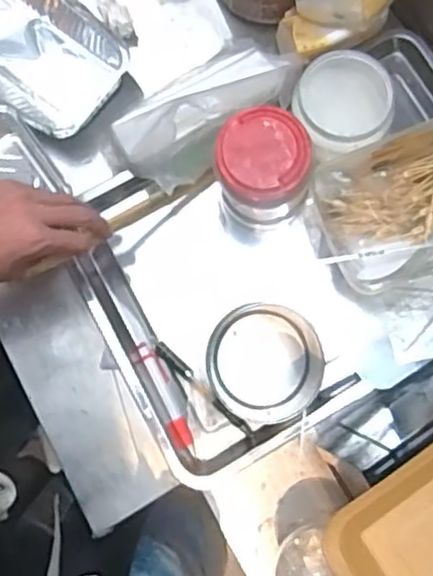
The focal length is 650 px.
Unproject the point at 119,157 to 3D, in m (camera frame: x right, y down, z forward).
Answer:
(-0.112, -0.150, 0.743)

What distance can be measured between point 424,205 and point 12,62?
0.514 m

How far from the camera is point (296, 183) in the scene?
0.592m

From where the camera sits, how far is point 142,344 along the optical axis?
727 millimetres

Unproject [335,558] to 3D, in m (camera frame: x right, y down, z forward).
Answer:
(0.075, 0.166, 0.434)

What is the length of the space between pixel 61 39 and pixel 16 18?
74 millimetres

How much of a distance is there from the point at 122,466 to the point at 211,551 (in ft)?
2.463

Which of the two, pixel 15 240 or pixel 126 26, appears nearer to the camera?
pixel 15 240

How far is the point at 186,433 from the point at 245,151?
1.017 ft

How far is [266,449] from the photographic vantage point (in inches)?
27.76

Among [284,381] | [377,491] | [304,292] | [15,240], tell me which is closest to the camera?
[377,491]

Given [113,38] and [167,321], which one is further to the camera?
[167,321]

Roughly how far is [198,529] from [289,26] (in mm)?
1023

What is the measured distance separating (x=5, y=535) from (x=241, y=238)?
1.263ft

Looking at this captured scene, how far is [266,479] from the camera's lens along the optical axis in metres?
0.736

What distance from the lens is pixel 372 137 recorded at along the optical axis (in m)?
0.654

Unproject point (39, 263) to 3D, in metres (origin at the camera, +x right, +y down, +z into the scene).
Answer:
(-0.166, -0.025, 0.624)

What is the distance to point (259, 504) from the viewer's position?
0.735m

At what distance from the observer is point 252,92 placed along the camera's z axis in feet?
2.230

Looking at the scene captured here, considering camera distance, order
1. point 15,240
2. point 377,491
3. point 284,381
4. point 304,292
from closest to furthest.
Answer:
point 377,491
point 15,240
point 284,381
point 304,292

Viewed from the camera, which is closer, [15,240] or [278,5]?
[15,240]

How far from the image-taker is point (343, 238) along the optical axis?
2.195 feet

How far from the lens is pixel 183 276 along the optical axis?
36.44 inches
